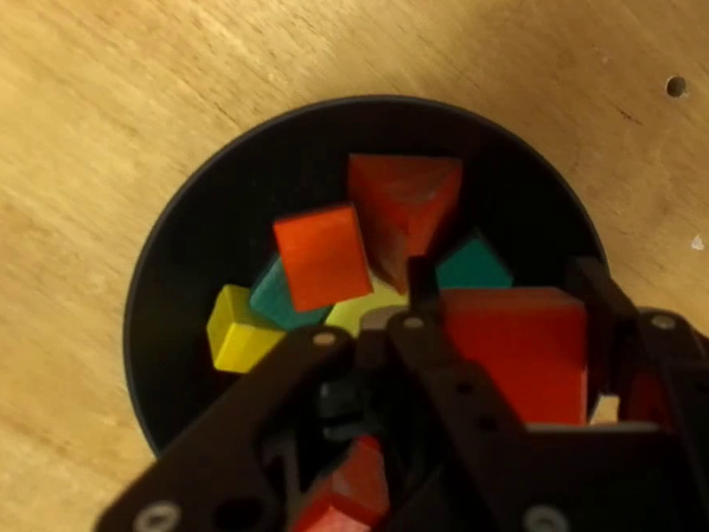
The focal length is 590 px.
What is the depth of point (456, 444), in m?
0.083
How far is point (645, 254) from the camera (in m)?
0.284
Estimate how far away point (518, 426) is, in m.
0.088
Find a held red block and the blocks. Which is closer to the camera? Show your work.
Held red block: pixel (519, 356), depth ≈ 15.1 cm
Blocks: pixel (322, 259), depth ≈ 20.3 cm
Comparison: 15.1 < 20.3
Closer to the camera: held red block
